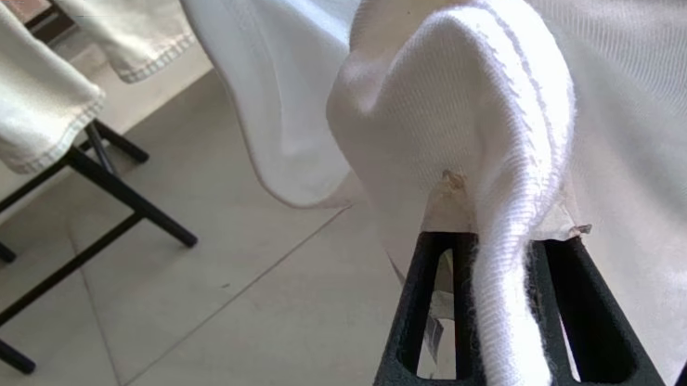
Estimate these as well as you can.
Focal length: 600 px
Query: Need to know if pixel [306, 233] is further from the camera than pixel [208, 111].
[A] Yes
[B] No
Result: B
Query: Does pixel [58, 191] lie beyond 2 m of the camera?
[A] Yes
[B] No
Result: B
Query: which of pixel [168, 133] and pixel [201, 306] does the camera see from farther away
[A] pixel [168, 133]
[B] pixel [201, 306]
Result: A
Query: At what distance from the camera does pixel [3, 208] appear?
[A] 3.02 m
[B] 1.55 m
Result: B
